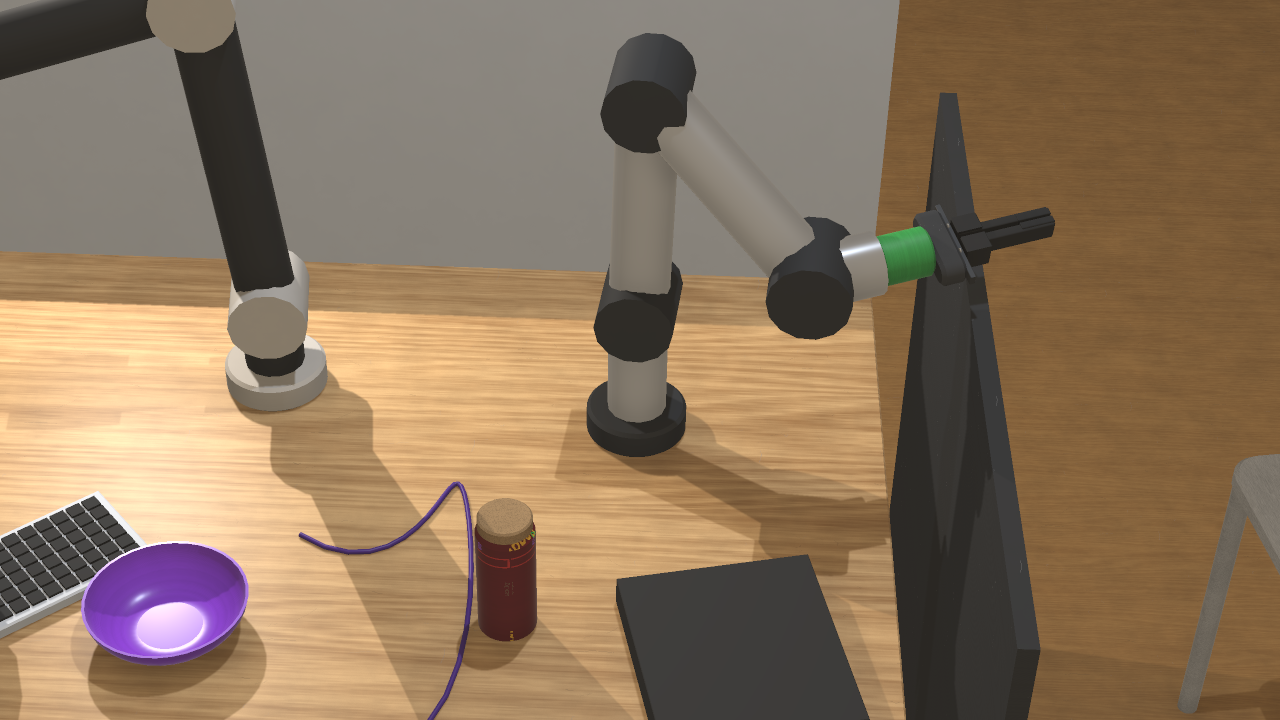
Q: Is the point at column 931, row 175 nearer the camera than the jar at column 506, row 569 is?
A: No
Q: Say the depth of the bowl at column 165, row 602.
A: About 227cm
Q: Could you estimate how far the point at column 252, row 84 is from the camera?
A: About 270cm
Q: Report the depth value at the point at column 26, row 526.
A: About 235cm
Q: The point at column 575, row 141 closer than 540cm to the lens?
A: Yes
